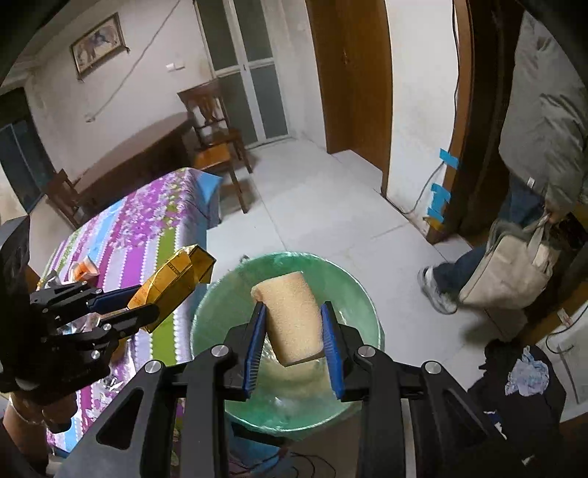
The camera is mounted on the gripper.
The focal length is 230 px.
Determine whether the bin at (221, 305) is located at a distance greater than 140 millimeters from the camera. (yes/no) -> yes
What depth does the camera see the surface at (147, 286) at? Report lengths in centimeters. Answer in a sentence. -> From the viewpoint of this photo, the surface at (147, 286) is 17.2 centimeters away.
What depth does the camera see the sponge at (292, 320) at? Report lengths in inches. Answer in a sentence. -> The z-distance from the camera to the sponge at (292, 320) is 4.6 inches.
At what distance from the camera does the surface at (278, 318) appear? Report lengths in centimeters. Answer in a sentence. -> The surface at (278, 318) has a depth from the camera of 11.7 centimeters.
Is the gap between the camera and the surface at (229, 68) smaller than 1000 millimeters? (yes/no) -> no
